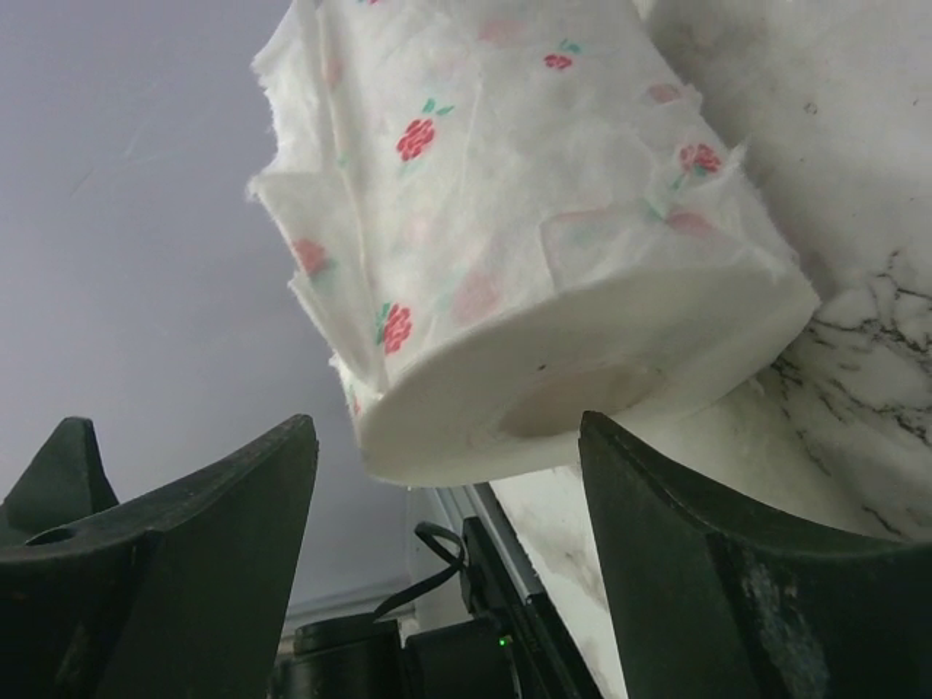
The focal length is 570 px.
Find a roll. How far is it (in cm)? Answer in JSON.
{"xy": [529, 239], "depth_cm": 9.8}
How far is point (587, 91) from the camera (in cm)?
11.2
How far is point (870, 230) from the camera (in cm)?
11.9
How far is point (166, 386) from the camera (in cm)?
49.2
